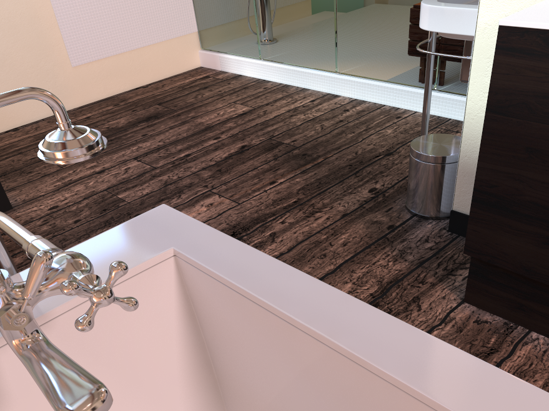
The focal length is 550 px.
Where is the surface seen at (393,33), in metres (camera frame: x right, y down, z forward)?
(0.65, -0.94, 3.13)

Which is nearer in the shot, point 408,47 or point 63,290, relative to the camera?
point 63,290

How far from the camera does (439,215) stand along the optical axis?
7.11 feet

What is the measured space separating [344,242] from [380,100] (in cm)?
151

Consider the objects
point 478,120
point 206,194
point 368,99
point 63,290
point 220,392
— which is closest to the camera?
point 63,290

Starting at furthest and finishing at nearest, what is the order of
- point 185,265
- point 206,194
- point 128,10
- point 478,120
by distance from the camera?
1. point 128,10
2. point 206,194
3. point 478,120
4. point 185,265

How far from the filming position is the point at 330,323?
0.73 meters

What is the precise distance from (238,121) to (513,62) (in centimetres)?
218

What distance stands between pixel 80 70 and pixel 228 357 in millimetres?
3267

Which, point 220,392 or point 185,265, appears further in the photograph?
point 220,392

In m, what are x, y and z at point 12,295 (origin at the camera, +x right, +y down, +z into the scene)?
(-0.28, 0.10, 0.57)

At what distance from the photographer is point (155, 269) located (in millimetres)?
909

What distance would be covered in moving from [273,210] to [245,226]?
0.16 meters

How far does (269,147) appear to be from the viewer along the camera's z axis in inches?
116

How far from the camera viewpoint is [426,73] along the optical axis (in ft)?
7.20

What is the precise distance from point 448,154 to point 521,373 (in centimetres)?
83

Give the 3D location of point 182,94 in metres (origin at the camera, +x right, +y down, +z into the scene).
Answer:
(-0.64, -0.77, 3.87)

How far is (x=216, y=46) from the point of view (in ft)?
14.0

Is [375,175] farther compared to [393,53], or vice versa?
[393,53]

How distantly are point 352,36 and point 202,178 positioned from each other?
1.35m

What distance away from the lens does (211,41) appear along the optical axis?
4.27m

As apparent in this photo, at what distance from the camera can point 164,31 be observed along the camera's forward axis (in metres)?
4.12

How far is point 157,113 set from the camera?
3556 mm
